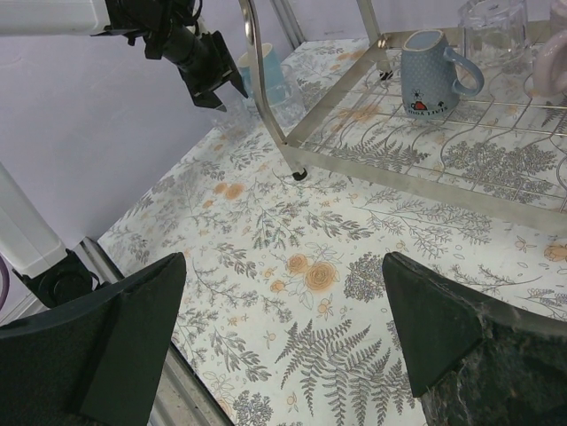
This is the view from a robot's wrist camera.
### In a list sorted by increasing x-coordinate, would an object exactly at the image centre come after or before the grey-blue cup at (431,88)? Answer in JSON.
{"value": "before"}

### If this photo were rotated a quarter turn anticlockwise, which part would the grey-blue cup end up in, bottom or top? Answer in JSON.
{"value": "top"}

